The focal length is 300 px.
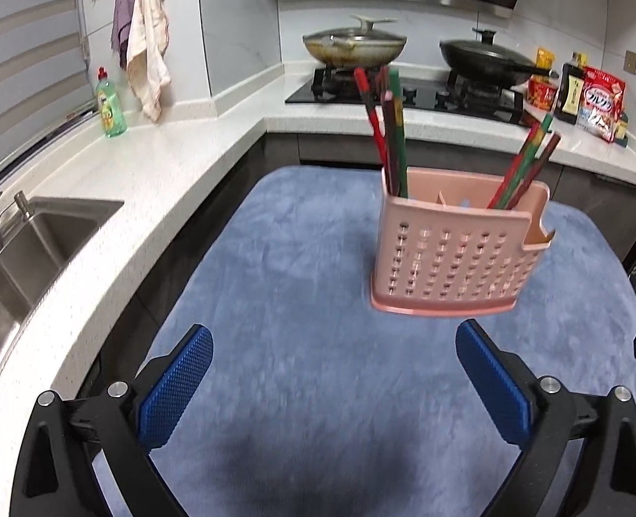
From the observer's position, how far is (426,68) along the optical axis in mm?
943

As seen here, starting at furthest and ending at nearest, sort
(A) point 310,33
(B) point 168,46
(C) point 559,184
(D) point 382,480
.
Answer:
(A) point 310,33 > (C) point 559,184 > (B) point 168,46 > (D) point 382,480

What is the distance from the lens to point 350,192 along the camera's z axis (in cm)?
50.4

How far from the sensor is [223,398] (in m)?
0.263

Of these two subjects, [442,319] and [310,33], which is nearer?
[442,319]

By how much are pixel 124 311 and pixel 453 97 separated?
38.04 inches

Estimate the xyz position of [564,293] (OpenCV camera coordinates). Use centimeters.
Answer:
(34.6, 5.7, 31.9)

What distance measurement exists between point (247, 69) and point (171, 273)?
0.725 meters

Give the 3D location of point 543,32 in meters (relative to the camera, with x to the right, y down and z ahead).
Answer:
(0.906, -0.893, 0.681)

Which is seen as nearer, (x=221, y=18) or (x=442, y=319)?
(x=442, y=319)

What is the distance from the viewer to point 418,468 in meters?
0.206

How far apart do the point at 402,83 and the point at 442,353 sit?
928mm

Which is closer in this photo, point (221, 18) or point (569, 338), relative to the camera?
point (569, 338)

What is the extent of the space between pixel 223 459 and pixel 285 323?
0.163m

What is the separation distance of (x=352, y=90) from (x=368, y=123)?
0.758 ft

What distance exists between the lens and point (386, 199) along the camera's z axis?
0.240 metres

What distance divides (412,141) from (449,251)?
47.9 centimetres

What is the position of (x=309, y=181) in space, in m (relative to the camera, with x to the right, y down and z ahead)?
(-0.016, -0.138, 0.532)

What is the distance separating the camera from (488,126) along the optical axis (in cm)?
60.5

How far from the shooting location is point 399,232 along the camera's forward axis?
25.6 cm

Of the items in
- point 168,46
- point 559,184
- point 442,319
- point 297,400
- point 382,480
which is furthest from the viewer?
point 559,184

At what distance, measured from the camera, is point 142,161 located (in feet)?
1.759

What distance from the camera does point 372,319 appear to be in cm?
32.4
